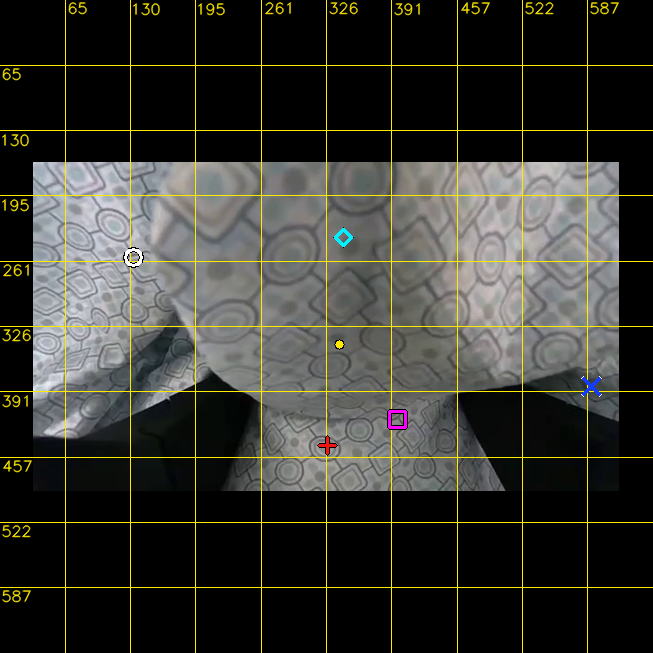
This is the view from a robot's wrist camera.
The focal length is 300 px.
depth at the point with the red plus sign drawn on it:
8.7 cm.
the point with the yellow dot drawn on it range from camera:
6.0 cm.
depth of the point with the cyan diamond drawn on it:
4.7 cm.
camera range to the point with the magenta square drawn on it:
8.8 cm.
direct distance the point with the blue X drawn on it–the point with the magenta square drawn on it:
5.6 cm.
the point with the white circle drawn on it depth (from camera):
8.2 cm.
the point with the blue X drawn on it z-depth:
8.5 cm.
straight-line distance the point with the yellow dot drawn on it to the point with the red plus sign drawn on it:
4.1 cm.
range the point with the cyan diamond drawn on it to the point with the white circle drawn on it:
6.7 cm.
